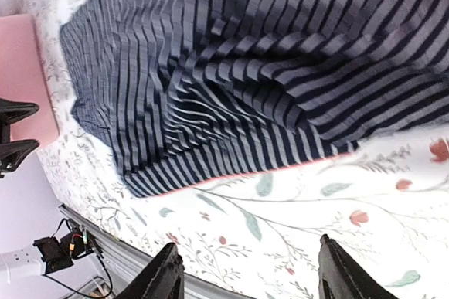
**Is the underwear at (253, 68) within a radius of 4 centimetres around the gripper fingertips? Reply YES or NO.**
NO.

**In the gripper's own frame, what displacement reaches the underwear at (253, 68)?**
Right by 0.1 centimetres / up by 6.1 centimetres / forward by 4.2 centimetres.

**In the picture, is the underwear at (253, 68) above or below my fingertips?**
Above.

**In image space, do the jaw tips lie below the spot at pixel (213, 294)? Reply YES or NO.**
NO.

